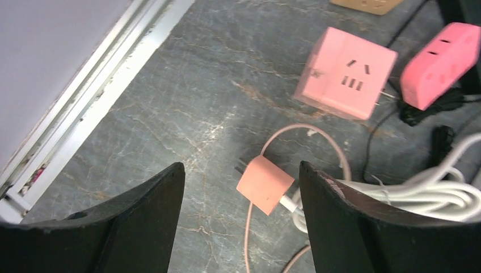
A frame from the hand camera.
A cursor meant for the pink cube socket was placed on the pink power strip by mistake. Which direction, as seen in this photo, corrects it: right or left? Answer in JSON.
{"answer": "left"}
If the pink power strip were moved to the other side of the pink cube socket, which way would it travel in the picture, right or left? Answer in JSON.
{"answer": "left"}
